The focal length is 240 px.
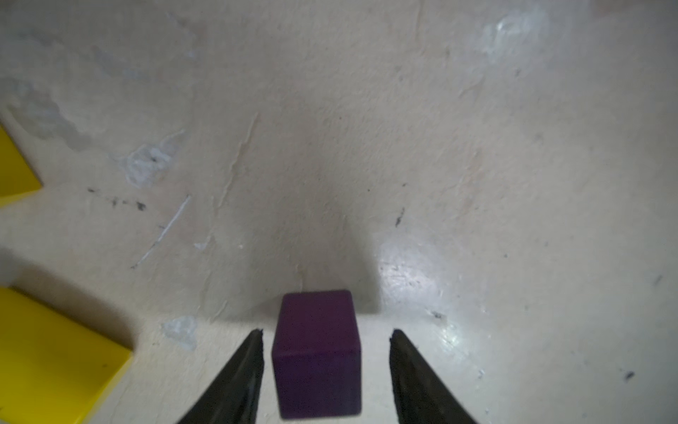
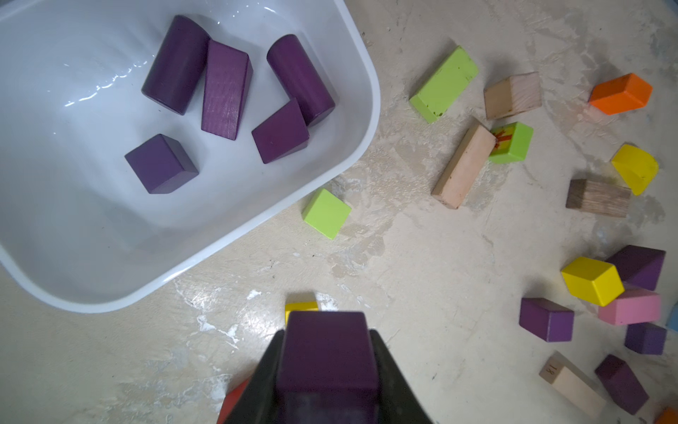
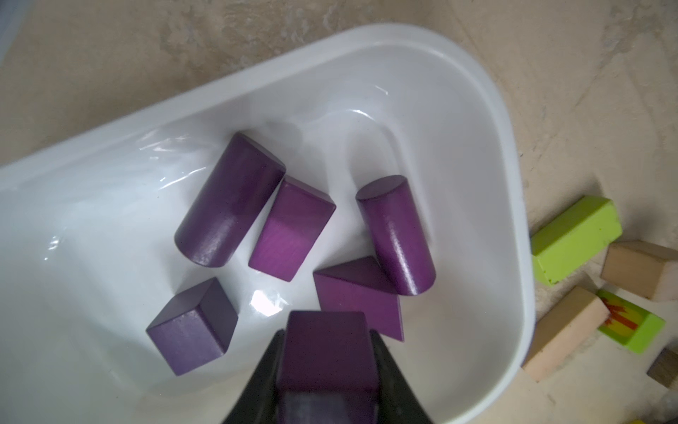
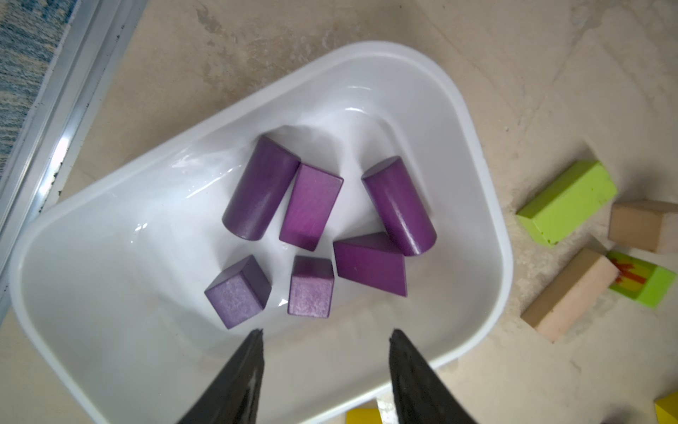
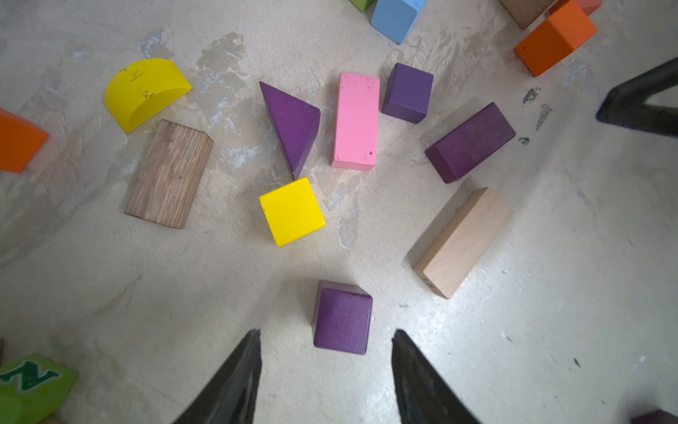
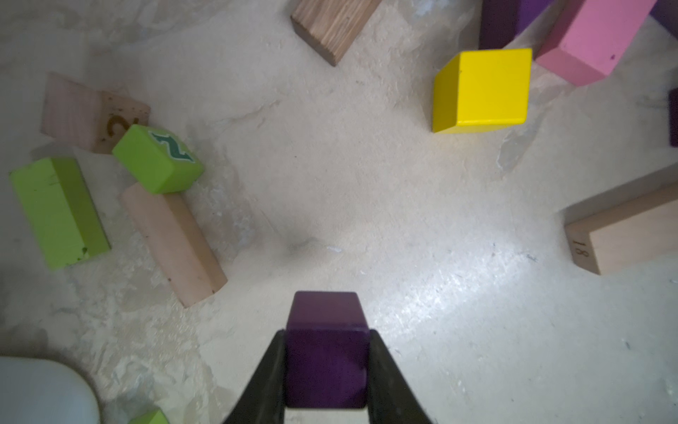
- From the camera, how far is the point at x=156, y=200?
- 136 millimeters.
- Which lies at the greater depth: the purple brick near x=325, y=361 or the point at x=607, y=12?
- The point at x=607, y=12.
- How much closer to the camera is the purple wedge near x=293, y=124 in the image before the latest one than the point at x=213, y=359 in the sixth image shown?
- 23 millimeters.
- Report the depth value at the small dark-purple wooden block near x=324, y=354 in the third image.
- 75 millimeters.
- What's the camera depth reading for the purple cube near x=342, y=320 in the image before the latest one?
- 130 millimeters.
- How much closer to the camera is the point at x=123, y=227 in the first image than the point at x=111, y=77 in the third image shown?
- 25 millimeters.
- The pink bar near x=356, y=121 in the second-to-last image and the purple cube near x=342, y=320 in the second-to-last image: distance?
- 117 millimeters.
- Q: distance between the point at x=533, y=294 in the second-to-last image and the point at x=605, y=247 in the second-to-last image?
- 71 millimeters.
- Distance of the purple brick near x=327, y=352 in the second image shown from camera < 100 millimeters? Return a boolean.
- True
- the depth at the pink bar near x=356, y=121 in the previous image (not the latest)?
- 161 millimeters.
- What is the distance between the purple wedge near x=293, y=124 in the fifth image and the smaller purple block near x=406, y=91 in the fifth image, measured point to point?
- 86 millimeters.
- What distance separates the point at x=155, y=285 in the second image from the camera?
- 142 millimeters.
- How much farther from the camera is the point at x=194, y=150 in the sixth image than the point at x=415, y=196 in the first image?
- 52 millimeters.
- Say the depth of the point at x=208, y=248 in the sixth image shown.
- 152 millimeters.
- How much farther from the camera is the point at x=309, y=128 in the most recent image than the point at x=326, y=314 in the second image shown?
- 49 millimeters.
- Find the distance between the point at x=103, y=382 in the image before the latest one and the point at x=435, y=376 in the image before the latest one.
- 188 millimeters.
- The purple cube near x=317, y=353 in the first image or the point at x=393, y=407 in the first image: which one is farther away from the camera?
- The point at x=393, y=407 in the first image.
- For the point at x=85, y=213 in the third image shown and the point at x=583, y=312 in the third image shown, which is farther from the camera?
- The point at x=583, y=312 in the third image shown.
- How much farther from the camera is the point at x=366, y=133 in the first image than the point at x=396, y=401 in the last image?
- 26 millimeters.
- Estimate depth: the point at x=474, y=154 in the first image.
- 91 millimeters.
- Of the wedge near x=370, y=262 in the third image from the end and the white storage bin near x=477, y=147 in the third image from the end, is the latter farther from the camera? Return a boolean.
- False
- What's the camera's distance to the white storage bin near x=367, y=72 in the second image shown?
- 153 millimeters.
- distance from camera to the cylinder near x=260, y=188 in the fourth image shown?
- 145 millimeters.
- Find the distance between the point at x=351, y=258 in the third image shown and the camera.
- 157 millimeters.
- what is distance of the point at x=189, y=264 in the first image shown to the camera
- 99 millimeters.
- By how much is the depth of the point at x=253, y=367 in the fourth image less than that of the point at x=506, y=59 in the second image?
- 157 millimeters.
